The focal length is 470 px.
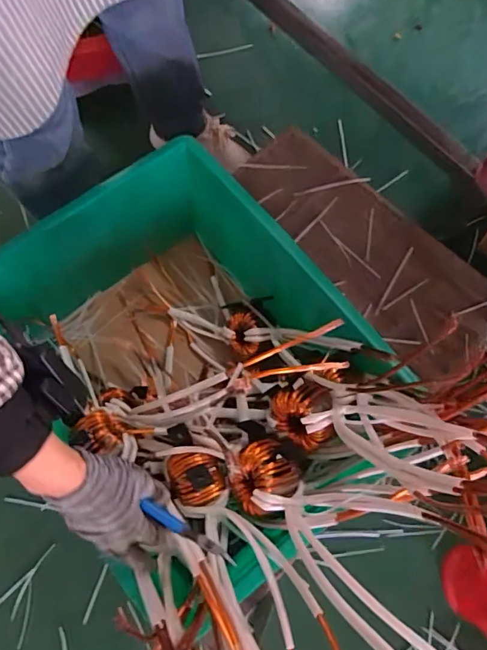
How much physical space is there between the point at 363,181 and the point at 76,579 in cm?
94.1

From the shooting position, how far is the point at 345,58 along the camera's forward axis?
3.534ft

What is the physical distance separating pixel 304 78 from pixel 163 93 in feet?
1.56

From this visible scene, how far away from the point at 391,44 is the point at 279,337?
1030 millimetres

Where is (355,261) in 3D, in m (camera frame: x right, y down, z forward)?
(0.212, -0.118, 0.916)

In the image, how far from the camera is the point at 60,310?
28.06 inches

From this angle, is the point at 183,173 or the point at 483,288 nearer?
the point at 183,173

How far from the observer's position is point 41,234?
61.2 centimetres

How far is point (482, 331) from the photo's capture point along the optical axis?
871 millimetres

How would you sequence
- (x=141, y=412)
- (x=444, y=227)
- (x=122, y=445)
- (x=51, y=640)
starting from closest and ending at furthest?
(x=122, y=445) → (x=141, y=412) → (x=51, y=640) → (x=444, y=227)

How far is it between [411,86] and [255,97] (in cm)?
39.9

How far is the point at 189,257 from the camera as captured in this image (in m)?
0.86

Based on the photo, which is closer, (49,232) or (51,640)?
(49,232)

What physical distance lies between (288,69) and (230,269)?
0.70m

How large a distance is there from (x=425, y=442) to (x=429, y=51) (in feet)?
4.01

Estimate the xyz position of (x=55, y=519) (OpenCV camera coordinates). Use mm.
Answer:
(-360, 372, 863)

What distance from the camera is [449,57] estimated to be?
1.34 meters

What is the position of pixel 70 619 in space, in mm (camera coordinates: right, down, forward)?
(-314, 535, 804)

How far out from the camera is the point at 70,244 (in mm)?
667

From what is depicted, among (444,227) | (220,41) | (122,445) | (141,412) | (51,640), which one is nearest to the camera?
(122,445)

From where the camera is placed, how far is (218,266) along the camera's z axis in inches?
33.65

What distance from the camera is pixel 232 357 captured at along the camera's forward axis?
2.633 ft

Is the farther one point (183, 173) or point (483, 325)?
point (483, 325)
